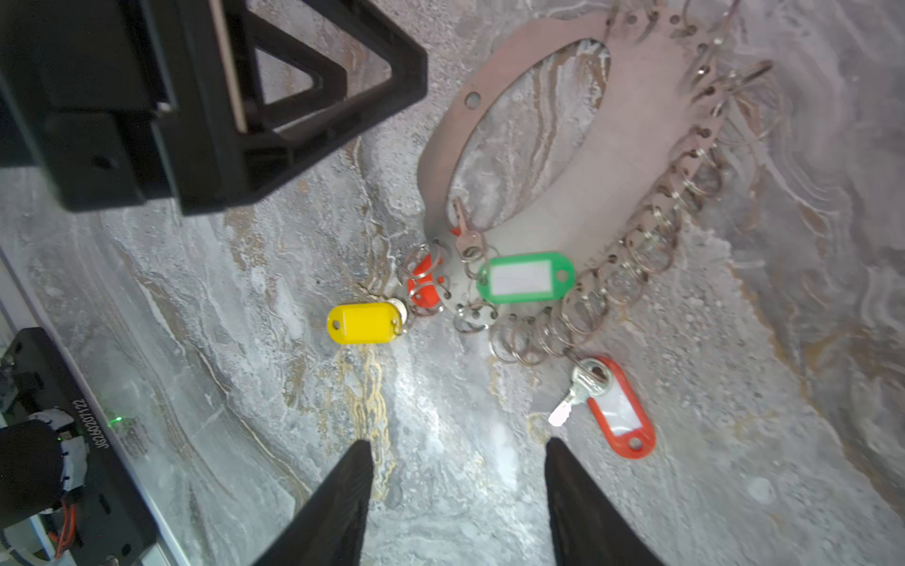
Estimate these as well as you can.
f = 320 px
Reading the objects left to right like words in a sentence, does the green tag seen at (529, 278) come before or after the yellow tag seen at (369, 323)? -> after
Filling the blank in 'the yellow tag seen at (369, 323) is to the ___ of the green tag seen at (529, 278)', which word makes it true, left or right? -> left
